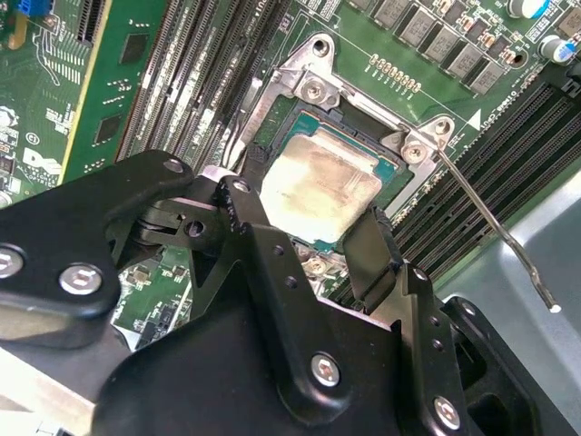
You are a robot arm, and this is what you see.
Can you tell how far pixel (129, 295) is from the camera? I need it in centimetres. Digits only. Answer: 19.8
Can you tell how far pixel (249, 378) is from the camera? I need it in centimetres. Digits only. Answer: 6.2
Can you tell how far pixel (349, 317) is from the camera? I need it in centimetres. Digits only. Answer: 8.8
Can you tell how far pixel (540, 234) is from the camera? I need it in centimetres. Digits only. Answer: 15.7
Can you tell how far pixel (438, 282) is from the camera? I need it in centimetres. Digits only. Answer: 18.5
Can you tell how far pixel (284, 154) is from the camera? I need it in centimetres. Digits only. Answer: 13.9
